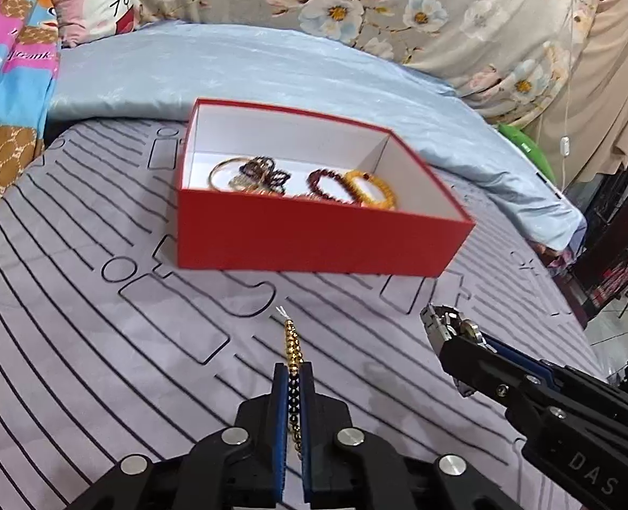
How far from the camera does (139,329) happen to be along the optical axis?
17.2 centimetres

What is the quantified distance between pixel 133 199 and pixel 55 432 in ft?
0.66

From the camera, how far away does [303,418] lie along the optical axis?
84mm

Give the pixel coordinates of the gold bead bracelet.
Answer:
(292, 354)

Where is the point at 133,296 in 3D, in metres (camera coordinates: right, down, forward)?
(-0.115, 0.025, 0.186)

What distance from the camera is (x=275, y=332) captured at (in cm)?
20.2

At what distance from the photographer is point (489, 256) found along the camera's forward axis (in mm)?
355

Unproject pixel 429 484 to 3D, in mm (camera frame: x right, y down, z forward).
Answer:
(29, 53, 60)

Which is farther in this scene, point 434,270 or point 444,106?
point 444,106

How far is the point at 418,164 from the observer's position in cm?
32.8

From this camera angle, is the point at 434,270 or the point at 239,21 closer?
the point at 434,270

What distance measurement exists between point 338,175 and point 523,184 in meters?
0.48

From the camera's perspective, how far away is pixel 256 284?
22.4 centimetres

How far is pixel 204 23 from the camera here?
2.913 feet

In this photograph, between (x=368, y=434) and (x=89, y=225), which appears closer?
(x=368, y=434)

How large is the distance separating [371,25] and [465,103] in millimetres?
498

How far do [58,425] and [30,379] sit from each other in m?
0.03

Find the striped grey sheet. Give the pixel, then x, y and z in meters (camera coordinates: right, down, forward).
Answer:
(80, 357), at (-0.132, 0.055, 0.145)

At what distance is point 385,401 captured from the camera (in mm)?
188
